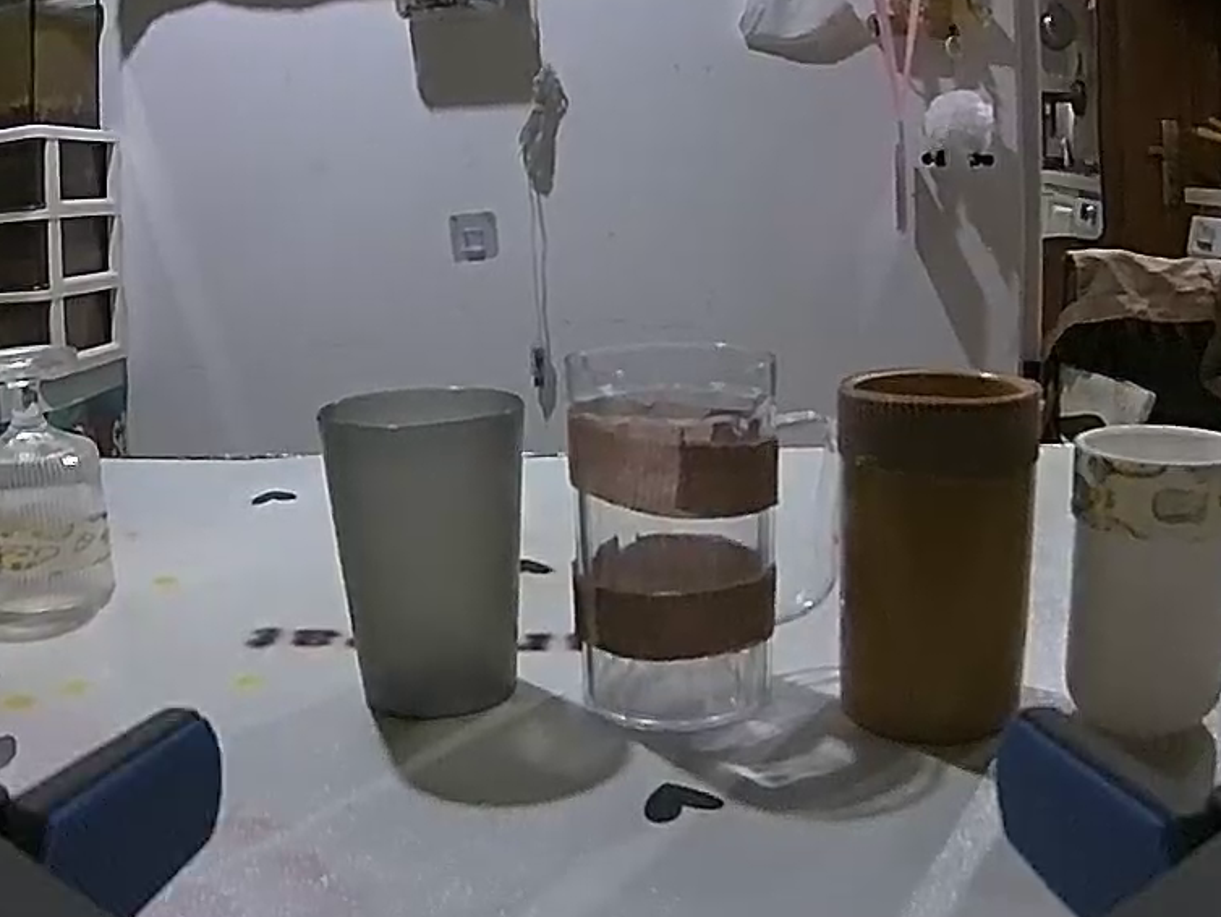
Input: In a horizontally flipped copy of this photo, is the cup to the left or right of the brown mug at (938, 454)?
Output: left
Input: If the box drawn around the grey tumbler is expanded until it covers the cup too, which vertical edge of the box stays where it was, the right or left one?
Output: left
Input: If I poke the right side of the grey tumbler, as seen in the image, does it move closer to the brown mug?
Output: no
